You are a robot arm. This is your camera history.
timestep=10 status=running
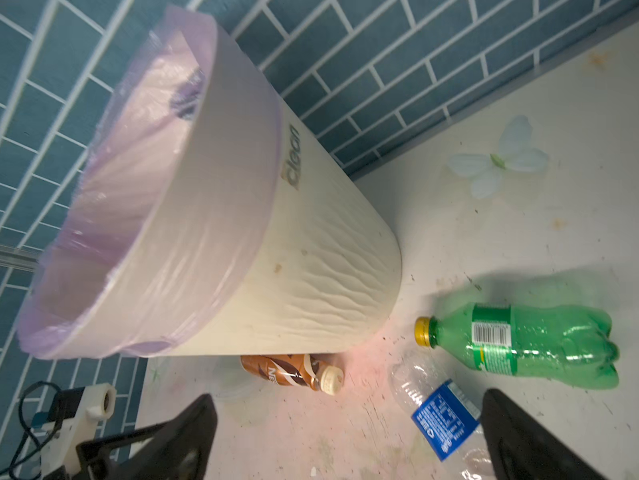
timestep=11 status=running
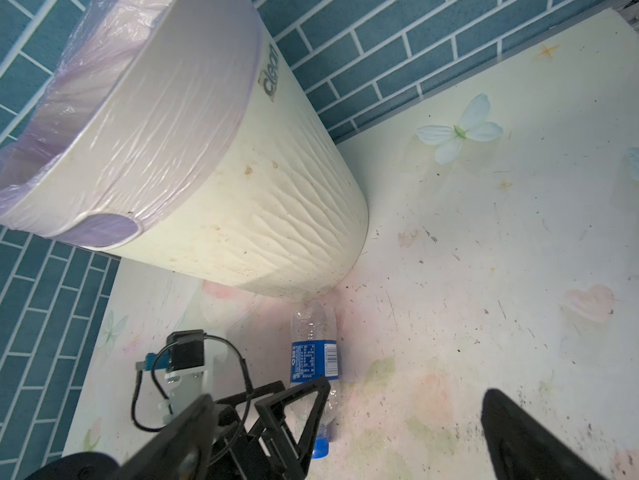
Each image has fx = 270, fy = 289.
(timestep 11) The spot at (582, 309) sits 23 cm from the camera.
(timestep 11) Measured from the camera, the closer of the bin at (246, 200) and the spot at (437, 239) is the bin at (246, 200).
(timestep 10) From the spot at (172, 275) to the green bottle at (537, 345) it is 27 cm.
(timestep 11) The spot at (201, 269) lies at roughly 28 cm from the camera.
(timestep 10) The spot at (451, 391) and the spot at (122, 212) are 40 cm apart.
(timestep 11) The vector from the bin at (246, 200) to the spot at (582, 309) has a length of 32 cm.
